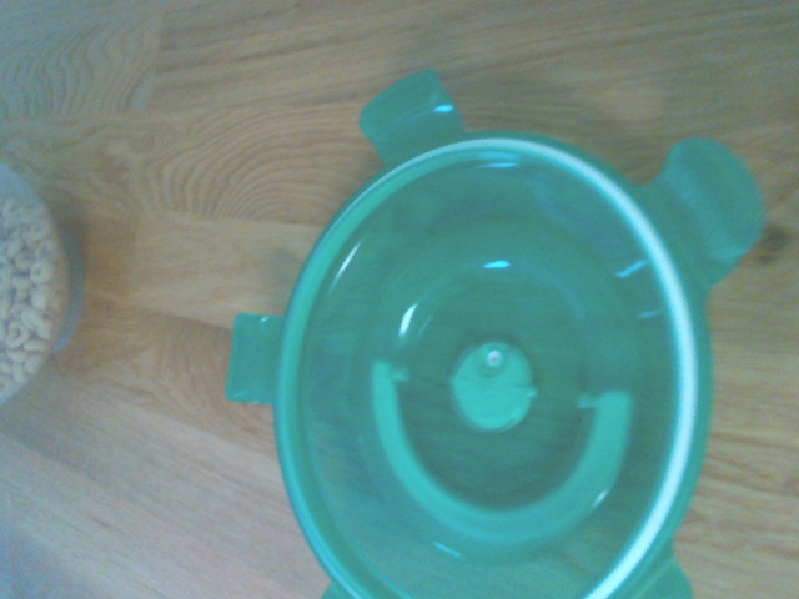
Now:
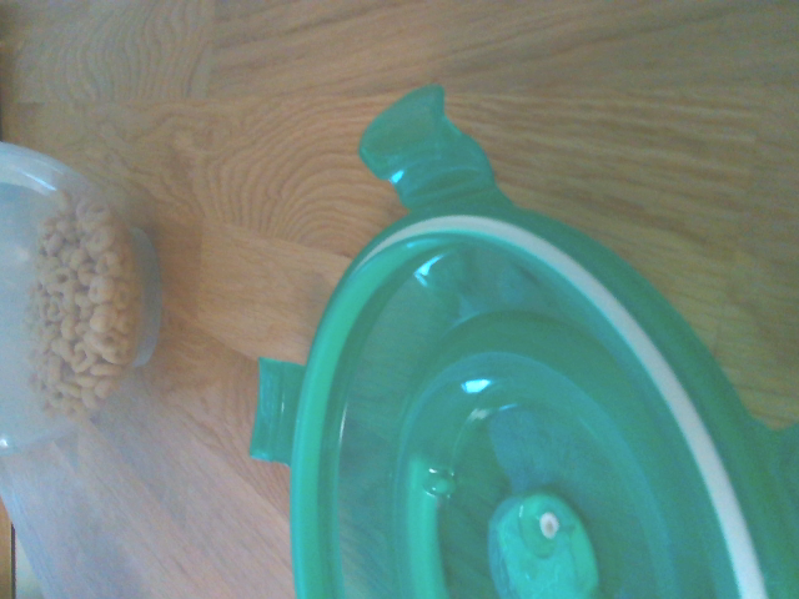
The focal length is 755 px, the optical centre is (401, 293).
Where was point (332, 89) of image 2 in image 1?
[282, 101]
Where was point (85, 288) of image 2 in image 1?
[24, 272]
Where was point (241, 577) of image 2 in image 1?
[178, 506]
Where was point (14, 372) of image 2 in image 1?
out of view
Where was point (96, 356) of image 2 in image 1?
[31, 333]
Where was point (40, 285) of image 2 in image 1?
out of view
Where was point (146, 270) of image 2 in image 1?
[72, 260]
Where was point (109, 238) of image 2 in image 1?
[48, 228]
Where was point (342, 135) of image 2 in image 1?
[291, 134]
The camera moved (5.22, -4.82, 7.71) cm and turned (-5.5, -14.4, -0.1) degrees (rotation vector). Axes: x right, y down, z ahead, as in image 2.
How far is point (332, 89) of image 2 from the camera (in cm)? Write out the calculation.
Same point in image 1: (282, 101)
Lens distortion: small
Corrected for the turn = (282, 101) rotated by (5.5, 14.4, 0.1) degrees = (473, 23)
Shift in x = 473 − 332 = 141 px
Pixels from centre = 473 − 401 = 72 px
Depth = (focal length × move right − pixels from centre × move ahead) ÷ shift = (755 × 5.22 − 72 × 7.71) ÷ 141 = (3941.1 − 555.12) ÷ 141 = 3385.98 ÷ 141 = 24.0 cm
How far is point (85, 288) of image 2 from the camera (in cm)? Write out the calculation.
Same point in image 1: (24, 272)
Lens distortion: small
Corrected for the turn = (24, 272) rotated by (5.5, 14.4, 0.1) degrees = (237, 203)
Shift in x = 237 − 85 = 152 px
Pixels from centre = 237 − 401 = -164 px
Depth = (focal length × move right − pixels from centre × move ahead) ÷ shift = (755 × 5.22 − (-164) × 7.71) ÷ 152 = (3941.1 − (-1264.44)) ÷ 152 = 5205.54 ÷ 152 = 34.2 cm
